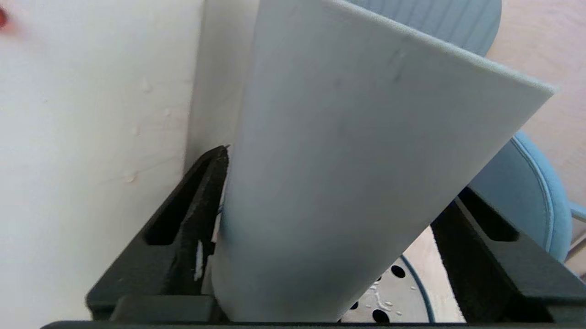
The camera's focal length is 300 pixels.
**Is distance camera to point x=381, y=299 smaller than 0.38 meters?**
Yep.

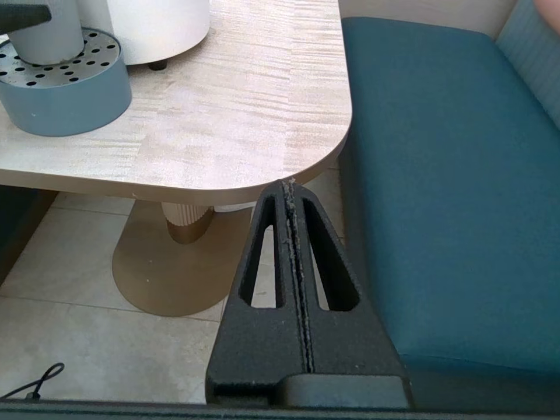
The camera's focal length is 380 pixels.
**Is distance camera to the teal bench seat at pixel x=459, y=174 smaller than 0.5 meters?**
Nope.

